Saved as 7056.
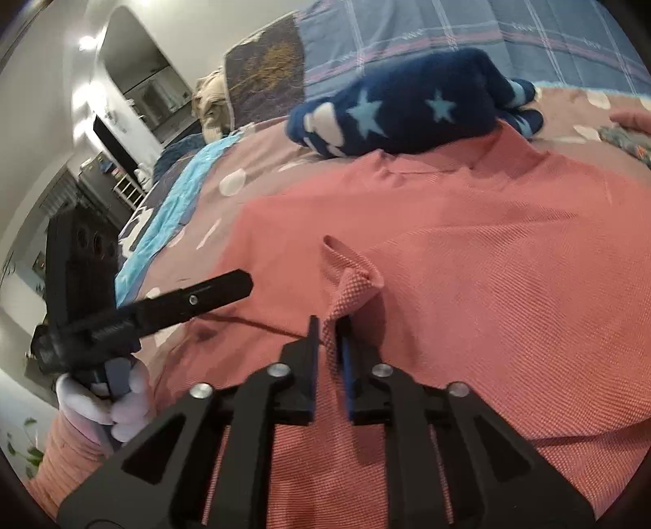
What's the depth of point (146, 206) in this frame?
68.7 centimetres
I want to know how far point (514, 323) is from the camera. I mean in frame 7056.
9.1 centimetres
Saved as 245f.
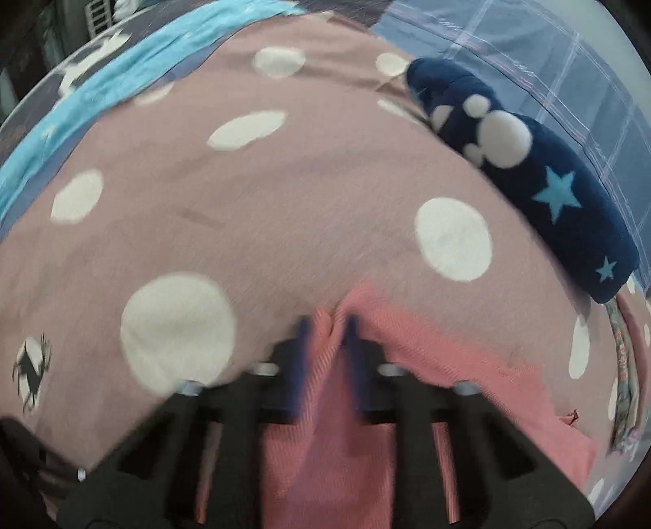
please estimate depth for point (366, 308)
12.5 centimetres
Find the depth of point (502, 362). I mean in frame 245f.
12.6 centimetres
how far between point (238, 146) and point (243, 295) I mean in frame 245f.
12.3 centimetres
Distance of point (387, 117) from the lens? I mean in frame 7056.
19.8 centimetres
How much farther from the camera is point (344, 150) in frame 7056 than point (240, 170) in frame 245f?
12.6 centimetres
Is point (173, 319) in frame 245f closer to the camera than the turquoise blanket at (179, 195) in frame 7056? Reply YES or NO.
YES
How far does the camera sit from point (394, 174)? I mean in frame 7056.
20.3 centimetres
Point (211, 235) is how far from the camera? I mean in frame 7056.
34.1 centimetres
